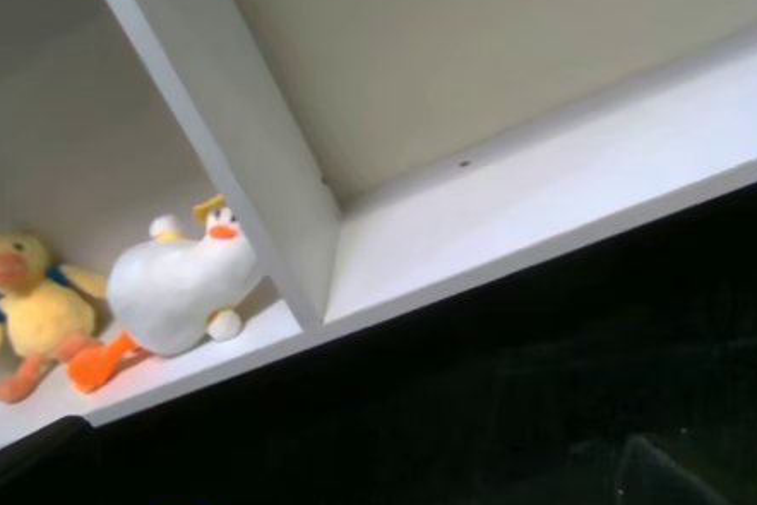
The yellow plush duck near (43, 312) lies to the gripper's left.
Measured along the approach axis, the fingertips are short of the yellow plush duck near (43, 312) by 0.29 metres.
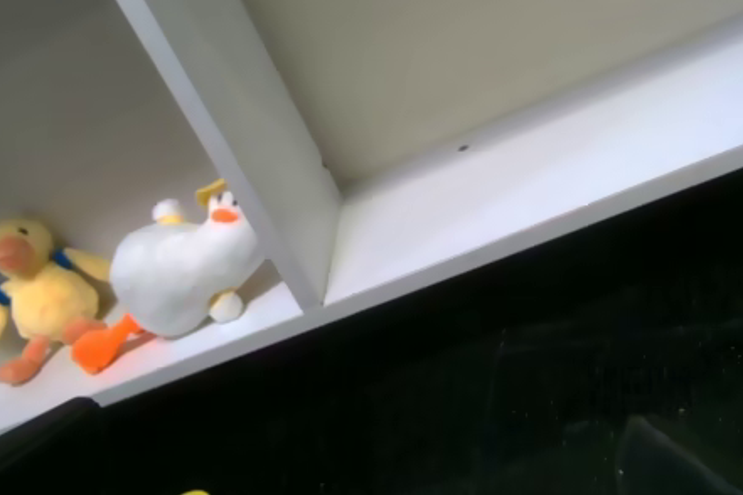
The yellow plush duck near (48, 297) lies to the gripper's left.
Measured along the approach axis, the fingertips are short of the yellow plush duck near (48, 297) by 0.29 metres.
